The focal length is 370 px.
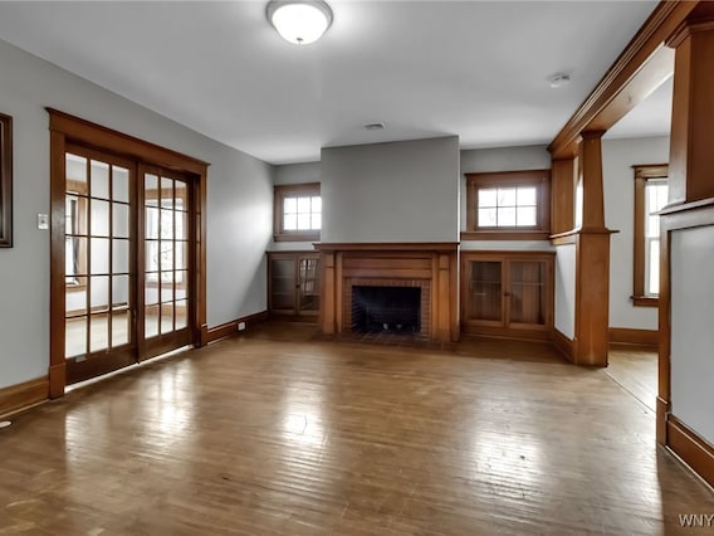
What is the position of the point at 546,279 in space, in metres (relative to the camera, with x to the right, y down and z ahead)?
(2.59, 0.16, 5.09)

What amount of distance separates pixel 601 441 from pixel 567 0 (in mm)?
2696

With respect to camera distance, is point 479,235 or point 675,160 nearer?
point 675,160

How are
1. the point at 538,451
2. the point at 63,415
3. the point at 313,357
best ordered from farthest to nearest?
the point at 313,357 > the point at 63,415 > the point at 538,451

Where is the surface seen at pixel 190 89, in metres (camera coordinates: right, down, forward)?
(-1.54, -1.64, 3.38)

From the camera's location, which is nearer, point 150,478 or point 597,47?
point 150,478

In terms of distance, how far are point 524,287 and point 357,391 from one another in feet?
10.7

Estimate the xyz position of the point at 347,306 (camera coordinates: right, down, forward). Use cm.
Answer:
(-14, 56, 540)

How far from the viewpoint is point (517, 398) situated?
3021 mm

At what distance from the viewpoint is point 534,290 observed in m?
5.20

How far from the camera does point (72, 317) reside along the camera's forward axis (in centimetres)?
321

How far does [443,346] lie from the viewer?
15.4 feet

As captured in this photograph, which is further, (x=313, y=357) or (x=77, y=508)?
(x=313, y=357)

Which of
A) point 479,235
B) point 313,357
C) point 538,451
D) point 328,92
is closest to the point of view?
point 538,451

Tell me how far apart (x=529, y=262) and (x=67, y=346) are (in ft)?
17.7

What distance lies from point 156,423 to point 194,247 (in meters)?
2.58

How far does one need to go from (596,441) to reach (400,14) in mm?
2952

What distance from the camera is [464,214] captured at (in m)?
5.46

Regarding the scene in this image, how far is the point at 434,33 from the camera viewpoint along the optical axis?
2541 mm

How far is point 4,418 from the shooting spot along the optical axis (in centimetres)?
256

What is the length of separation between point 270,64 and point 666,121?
173 inches

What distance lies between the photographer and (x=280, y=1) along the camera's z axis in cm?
216

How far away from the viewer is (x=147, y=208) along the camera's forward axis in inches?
157
